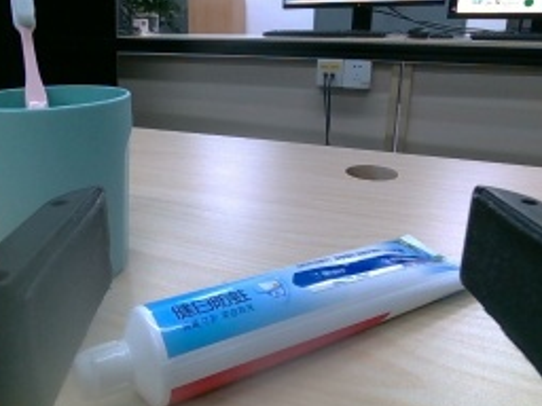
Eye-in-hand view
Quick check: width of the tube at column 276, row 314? Maybe 38 millimetres.
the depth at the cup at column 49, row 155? It's roughly 213 millimetres from the lens.
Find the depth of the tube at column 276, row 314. That's 183 millimetres.
